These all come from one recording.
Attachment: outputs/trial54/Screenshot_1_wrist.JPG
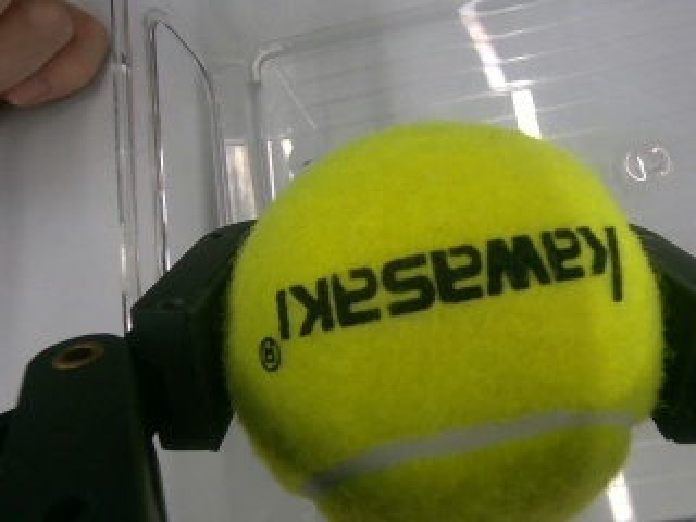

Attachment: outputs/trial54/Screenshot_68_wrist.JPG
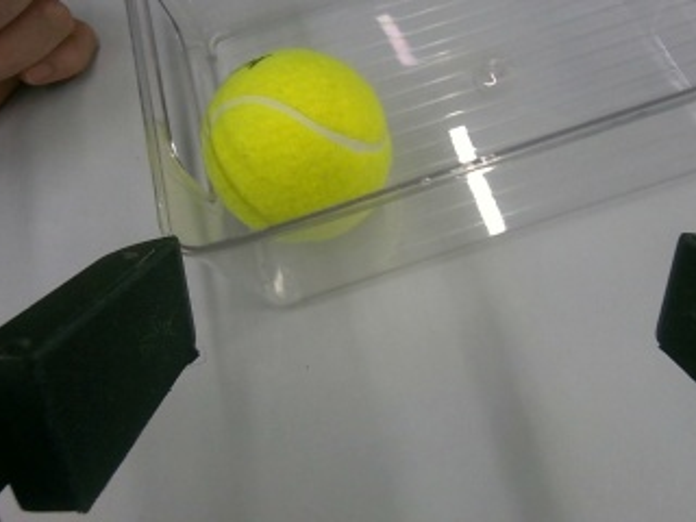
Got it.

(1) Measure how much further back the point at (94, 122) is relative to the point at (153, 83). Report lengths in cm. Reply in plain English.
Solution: Roughly 9.2 cm farther from the camera.
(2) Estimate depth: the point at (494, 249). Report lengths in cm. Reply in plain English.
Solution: The point at (494, 249) sits about 19.1 cm away.
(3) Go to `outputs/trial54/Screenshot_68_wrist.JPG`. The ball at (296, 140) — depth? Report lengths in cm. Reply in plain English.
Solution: 14.7 cm or so.
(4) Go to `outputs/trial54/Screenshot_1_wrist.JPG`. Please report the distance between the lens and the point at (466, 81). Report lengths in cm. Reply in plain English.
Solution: Estimated at 16.5 cm.
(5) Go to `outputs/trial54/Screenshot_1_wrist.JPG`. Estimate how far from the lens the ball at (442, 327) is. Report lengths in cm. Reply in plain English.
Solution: Maybe 5.8 cm.
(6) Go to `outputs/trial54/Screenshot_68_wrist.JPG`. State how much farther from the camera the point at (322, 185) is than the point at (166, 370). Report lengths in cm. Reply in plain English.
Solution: That's about 7.6 cm.
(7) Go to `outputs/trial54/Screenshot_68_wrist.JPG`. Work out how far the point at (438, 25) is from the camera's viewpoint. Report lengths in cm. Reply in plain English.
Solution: Estimated at 23.2 cm.
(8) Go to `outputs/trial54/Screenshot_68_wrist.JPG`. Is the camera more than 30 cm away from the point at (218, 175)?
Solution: no
